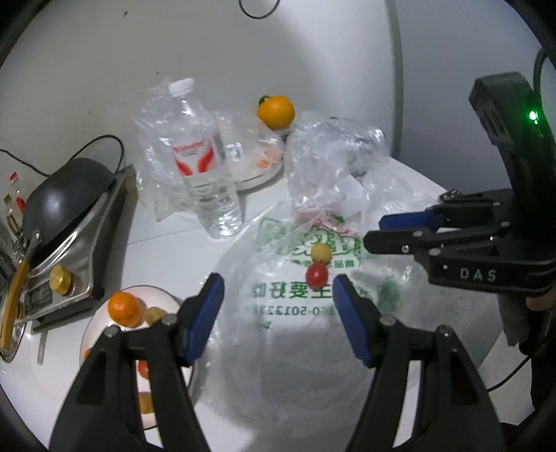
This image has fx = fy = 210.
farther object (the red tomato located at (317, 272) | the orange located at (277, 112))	the orange
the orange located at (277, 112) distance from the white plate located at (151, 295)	47 centimetres
